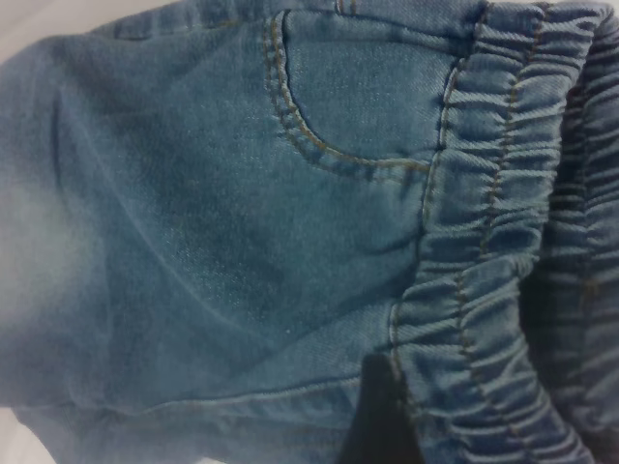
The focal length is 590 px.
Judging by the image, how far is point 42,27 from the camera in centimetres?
60.3

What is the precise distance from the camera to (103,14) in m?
0.55
